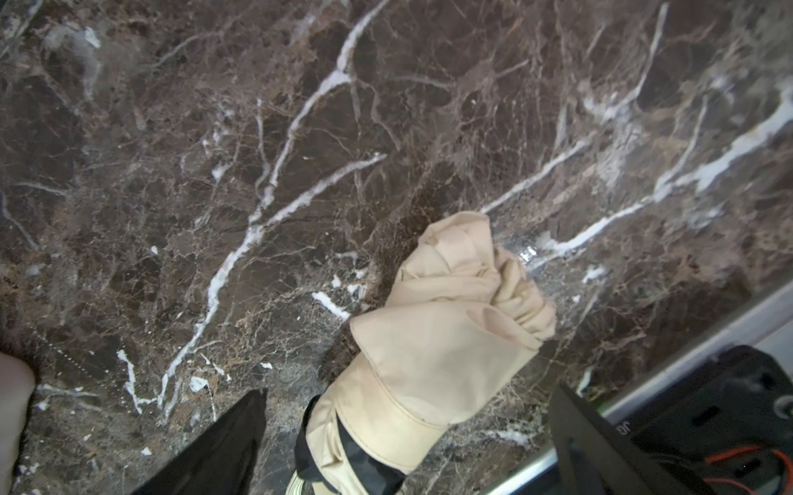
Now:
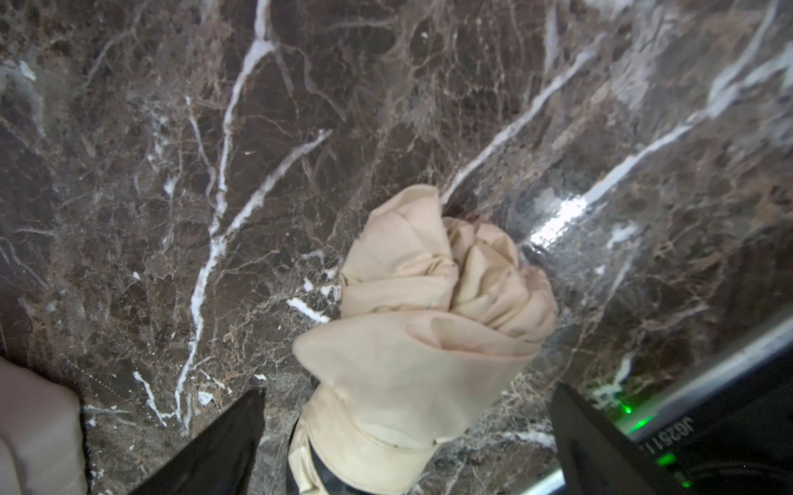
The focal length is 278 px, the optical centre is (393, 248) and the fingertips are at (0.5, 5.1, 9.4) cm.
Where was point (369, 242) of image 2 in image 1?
[439, 246]
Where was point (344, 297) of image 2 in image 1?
[396, 290]
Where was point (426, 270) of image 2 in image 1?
[477, 274]
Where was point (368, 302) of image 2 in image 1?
[427, 293]
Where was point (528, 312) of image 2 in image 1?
[543, 315]
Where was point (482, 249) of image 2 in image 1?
[518, 264]
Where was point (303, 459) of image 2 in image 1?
[329, 434]
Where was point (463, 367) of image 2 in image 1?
[498, 350]
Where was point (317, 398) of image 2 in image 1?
[347, 379]
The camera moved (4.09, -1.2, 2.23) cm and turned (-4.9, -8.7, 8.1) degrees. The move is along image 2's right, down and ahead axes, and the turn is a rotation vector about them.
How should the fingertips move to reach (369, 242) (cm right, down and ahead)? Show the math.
In image 1: (439, 246)
Lens distortion: small
With the camera's turn undone = (439, 246) rotated by (4.9, 8.7, -8.1) degrees = (482, 212)
Parallax in x = 482 − 369 = 113 px
Pixels from centre = 482 − 393 = 89 px
Depth = (focal length × move right − pixels from centre × move ahead) ÷ parallax = (278 × 4.09 − 89 × 2.23) ÷ 113 = (1137.02 − 198.47) ÷ 113 = 938.55 ÷ 113 = 8.3 cm
Right of the camera = (x − centre x) × depth ÷ focal length = (369 − 393) × 8.3 ÷ 278 = -0.7 cm
Down from the camera = (y − centre y) × depth ÷ focal length = (242 − 248) × 8.3 ÷ 278 = -0.2 cm
Offset = (right, down, depth) − fingertips = (-0.7, -0.2, 8.3) − (0.5, 5.1, 9.4) = (-1.2, -5.3, -1.1) cm
Between the fingers? no
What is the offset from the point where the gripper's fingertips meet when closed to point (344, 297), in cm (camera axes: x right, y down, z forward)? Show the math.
In image 1: (396, 290)
Lens distortion: small
With the camera's turn undone = (396, 290) rotated by (4.9, 8.7, -8.1) degrees = (443, 263)
Parallax in x = 443 − 344 = 99 px
Pixels from centre = 443 − 393 = 50 px
Depth = (focal length × move right − pixels from centre × move ahead) ÷ parallax = (278 × 4.09 − 50 × 2.23) ÷ 99 = (1137.02 − 111.5) ÷ 99 = 1025.52 ÷ 99 = 10.4 cm
Right of the camera = (x − centre x) × depth ÷ focal length = (344 − 393) × 10.4 ÷ 278 = -1.8 cm
Down from the camera = (y − centre y) × depth ÷ focal length = (297 − 248) × 10.4 ÷ 278 = 1.8 cm
Offset = (right, down, depth) − fingertips = (-1.8, 1.8, 10.4) − (0.5, 5.1, 9.4) = (-2.3, -3.3, 1.0) cm
Between the fingers? no
